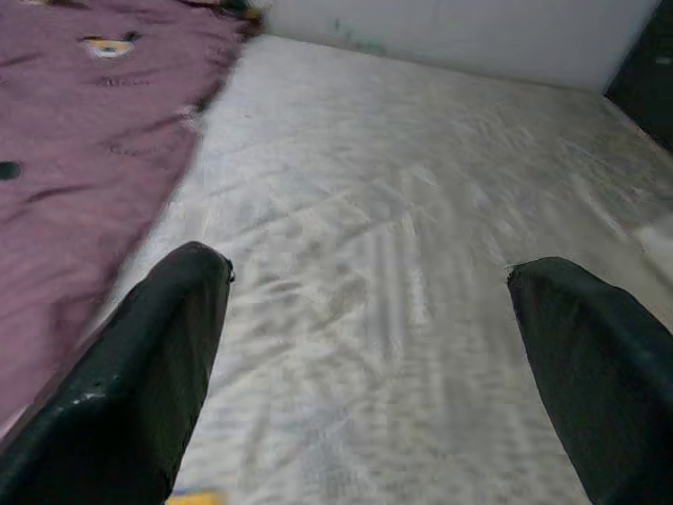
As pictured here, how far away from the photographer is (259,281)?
1.813 feet

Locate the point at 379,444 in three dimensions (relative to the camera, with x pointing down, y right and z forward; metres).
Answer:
(0.196, 0.042, 0.424)

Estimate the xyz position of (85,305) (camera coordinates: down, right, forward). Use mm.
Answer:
(63, -267, 458)

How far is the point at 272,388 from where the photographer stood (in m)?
0.449

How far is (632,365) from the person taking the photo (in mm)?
63

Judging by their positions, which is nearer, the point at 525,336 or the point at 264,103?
the point at 525,336

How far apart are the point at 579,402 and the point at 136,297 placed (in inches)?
3.14

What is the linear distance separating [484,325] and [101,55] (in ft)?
2.920

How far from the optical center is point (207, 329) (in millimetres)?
87

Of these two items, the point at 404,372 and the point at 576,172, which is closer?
the point at 404,372

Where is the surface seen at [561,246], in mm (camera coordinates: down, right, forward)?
(0, 380, 725)

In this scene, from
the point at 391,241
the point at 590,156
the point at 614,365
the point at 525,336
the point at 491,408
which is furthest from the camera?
the point at 590,156

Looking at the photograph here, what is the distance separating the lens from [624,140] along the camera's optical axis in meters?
1.095

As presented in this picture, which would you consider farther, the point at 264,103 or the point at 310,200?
the point at 264,103

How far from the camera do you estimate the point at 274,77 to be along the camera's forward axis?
1.016 metres

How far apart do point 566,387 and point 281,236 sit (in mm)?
555

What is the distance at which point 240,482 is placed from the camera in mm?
380

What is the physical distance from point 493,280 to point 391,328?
19.7 centimetres

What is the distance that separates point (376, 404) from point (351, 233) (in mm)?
274

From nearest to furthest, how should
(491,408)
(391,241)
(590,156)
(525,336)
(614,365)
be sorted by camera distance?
(614,365) < (525,336) < (491,408) < (391,241) < (590,156)

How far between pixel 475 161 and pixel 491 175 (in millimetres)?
51

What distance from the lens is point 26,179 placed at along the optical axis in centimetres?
58.7

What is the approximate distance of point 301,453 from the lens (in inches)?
15.99
